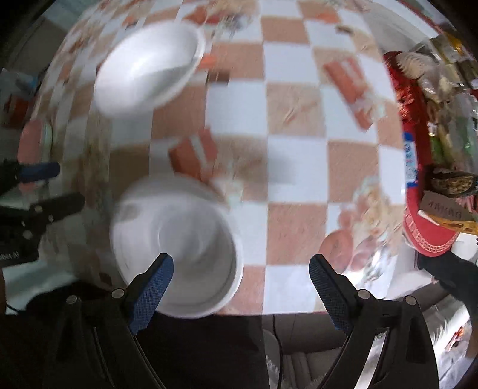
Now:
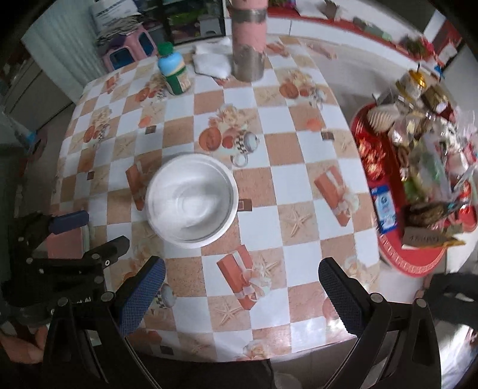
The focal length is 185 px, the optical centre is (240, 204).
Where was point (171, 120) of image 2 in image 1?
[155, 11]
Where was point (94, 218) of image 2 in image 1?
[58, 120]
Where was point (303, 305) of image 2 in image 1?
[289, 238]
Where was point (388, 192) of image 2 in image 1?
[413, 143]
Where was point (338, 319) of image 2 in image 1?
hidden
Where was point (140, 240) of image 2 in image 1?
[92, 133]
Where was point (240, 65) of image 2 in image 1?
out of view
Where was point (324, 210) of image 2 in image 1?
[336, 101]
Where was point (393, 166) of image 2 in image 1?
[421, 116]
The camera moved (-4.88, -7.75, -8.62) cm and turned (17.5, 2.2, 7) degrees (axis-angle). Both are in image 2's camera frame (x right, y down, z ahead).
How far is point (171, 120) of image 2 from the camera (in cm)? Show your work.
In image 1: (155, 11)
Lens distortion: too large to triangulate
Depth by eye ≈ 31.8 cm
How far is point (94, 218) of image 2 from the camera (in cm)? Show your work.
In image 1: (58, 120)
Lens distortion: too large to triangulate
Depth by eye ≈ 28.0 cm
